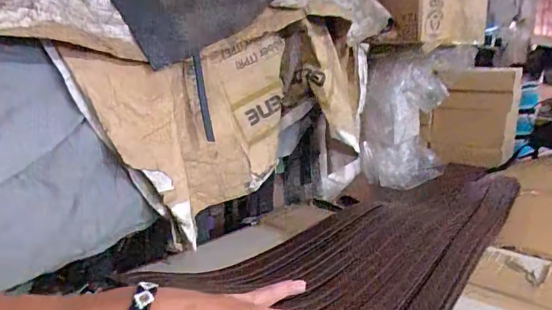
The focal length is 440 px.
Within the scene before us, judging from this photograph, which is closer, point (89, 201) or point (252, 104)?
point (89, 201)

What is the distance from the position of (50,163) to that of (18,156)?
0.124 feet

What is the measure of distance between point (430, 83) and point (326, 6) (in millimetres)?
672

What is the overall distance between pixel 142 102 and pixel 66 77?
0.11 meters

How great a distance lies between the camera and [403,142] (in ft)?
4.66

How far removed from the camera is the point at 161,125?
68.6cm

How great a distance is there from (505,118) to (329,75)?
1.06 m

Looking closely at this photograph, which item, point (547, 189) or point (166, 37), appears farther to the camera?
point (547, 189)

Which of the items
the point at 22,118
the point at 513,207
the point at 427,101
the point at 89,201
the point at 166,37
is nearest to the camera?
the point at 22,118

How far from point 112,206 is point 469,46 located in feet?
3.79

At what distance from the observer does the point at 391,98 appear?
4.141 ft

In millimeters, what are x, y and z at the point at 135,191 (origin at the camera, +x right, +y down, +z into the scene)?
(-215, 56, 678)

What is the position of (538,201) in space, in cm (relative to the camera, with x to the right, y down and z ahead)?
(64.8, 11.4, 109.7)

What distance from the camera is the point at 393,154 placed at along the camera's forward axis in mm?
1351

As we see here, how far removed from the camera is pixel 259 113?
859 millimetres

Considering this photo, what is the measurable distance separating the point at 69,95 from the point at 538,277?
2.517 feet

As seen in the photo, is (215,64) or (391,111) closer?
(215,64)

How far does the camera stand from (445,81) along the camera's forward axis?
144.8cm

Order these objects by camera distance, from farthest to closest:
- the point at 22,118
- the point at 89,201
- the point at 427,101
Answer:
the point at 427,101 → the point at 89,201 → the point at 22,118

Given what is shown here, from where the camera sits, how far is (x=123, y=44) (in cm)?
61.8

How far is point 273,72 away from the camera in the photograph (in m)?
0.86

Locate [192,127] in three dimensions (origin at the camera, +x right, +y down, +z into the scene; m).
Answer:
(-0.148, -0.049, 0.785)

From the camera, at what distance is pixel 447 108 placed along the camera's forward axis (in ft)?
4.94
